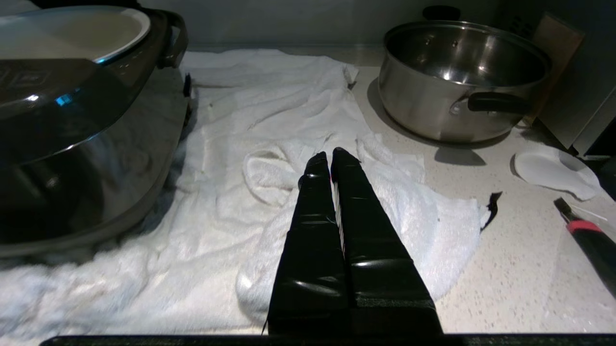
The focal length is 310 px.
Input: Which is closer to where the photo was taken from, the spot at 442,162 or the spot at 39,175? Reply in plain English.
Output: Of the spot at 442,162 and the spot at 39,175, the camera is closer to the spot at 39,175.
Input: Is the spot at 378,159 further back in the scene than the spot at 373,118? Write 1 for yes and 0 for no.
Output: 0
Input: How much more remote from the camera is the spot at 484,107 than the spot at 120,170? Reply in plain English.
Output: Along the optical axis, the spot at 484,107 lies beyond the spot at 120,170 by 3.3 in.
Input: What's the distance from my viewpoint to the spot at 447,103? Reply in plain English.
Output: In camera coordinates, the spot at 447,103 has a depth of 16.8 in.
